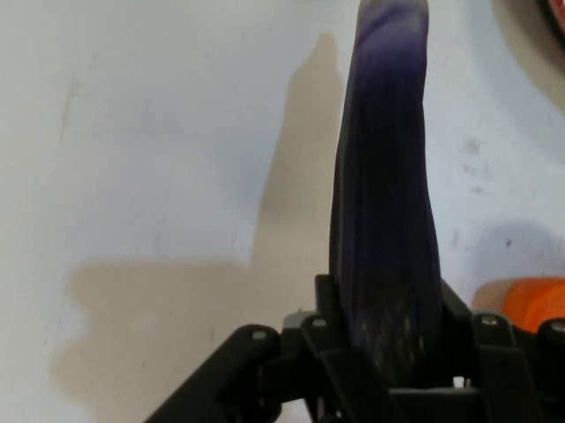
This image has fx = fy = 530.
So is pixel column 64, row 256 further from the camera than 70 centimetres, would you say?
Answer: no
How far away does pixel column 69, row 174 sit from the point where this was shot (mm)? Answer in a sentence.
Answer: Seen from the camera, pixel column 69, row 174 lies at a depth of 316 millimetres.
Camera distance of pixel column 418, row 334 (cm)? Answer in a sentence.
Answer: The range from the camera to pixel column 418, row 334 is 15 centimetres.
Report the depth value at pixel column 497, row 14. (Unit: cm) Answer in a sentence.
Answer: Measured from the camera, pixel column 497, row 14 is 32 centimetres away.
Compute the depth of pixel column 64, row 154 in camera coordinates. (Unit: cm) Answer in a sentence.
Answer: Pixel column 64, row 154 lies at roughly 32 centimetres from the camera.
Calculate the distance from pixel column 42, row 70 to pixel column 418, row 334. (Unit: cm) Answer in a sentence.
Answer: A straight line from pixel column 42, row 70 to pixel column 418, row 334 would be 28 centimetres long.
